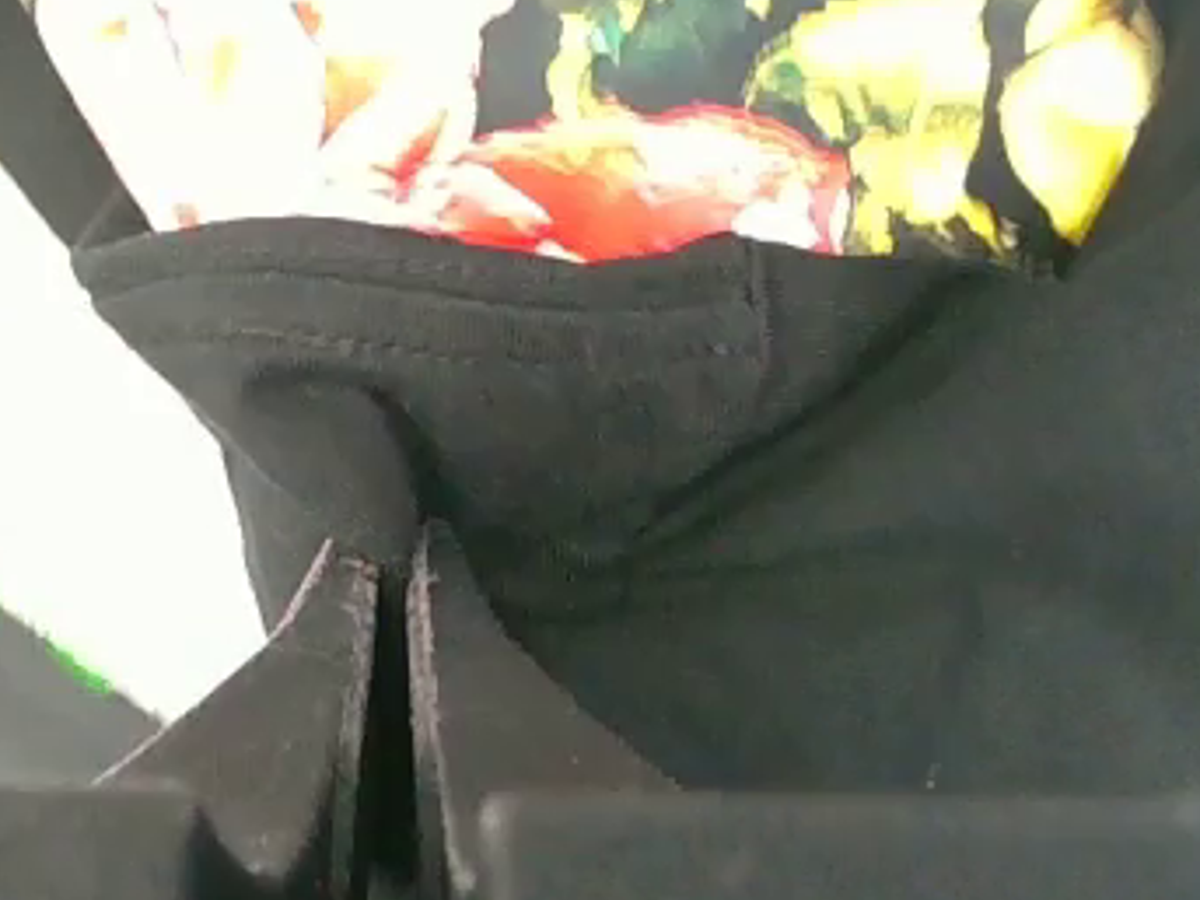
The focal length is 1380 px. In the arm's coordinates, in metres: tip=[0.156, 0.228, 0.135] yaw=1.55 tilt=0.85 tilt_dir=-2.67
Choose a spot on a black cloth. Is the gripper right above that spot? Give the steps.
Black cloth: at (1159, 516)
Spot straight below the gripper: (723, 388)
Error right in the picture ≈ 0.073 m
Error up in the picture ≈ -0.007 m
Picture right, in the arm's axes = (cos(yaw), sin(yaw)) = (cos(1.55), sin(1.55)) = (0.021, 1.000)
Picture up, in the arm's axes = (-sin(yaw), cos(yaw)) = (-1.000, 0.021)
Move = error right × picture right + error up × picture up = 0.073 × (0.021, 1.000) + (-0.007) × (-1.000, 0.021) = (0.009, 0.073) m
Goal = tip + move = (0.156, 0.228) + (0.009, 0.073) = (0.165, 0.301) m
Length of the move = √(0.009² + 0.073²) = 0.074 m
Lined up (within 0.02 m)? 0.074 ≥ 0.02, so no
